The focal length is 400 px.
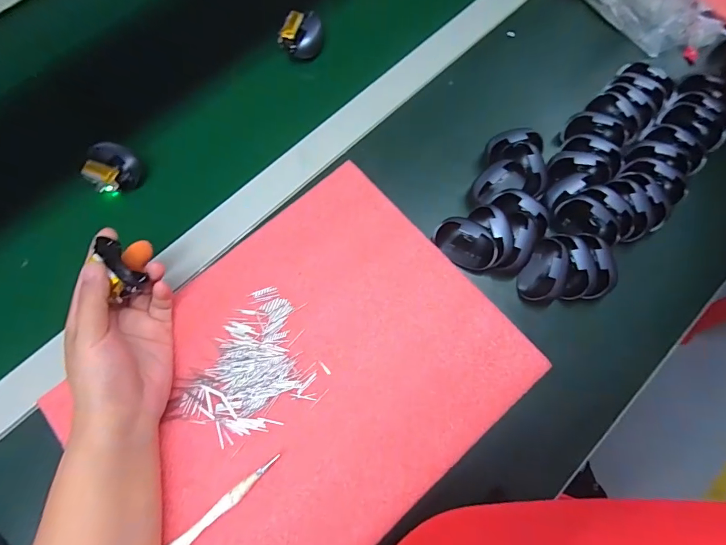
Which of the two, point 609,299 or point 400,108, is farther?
point 400,108

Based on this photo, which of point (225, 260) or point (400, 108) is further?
point (400, 108)

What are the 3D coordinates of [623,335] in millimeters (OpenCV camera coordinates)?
(230, 56, 363)

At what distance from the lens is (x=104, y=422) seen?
0.897ft

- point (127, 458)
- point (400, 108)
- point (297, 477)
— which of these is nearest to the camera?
point (127, 458)

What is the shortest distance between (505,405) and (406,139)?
27.8cm

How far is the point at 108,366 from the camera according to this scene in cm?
27.9

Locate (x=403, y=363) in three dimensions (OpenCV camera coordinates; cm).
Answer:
(3.4, 7.8, 34.6)

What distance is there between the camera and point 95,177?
1.279ft

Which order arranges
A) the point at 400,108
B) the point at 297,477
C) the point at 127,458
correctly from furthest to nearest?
the point at 400,108 > the point at 297,477 > the point at 127,458

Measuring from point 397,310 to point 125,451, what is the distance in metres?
0.23

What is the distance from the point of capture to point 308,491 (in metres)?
0.32

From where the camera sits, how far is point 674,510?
0.19 meters

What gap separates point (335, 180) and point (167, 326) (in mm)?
203

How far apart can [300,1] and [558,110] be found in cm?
40.5

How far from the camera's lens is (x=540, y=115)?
1.418 feet

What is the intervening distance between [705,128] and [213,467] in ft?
1.84

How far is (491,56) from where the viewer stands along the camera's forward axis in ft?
1.49

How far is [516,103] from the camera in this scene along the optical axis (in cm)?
43.9

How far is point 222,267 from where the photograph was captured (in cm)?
37.3

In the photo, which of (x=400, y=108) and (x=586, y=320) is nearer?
(x=586, y=320)

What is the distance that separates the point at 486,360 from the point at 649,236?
0.639 ft

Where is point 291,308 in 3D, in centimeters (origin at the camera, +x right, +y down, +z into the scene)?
(-6.4, 3.2, 35.8)
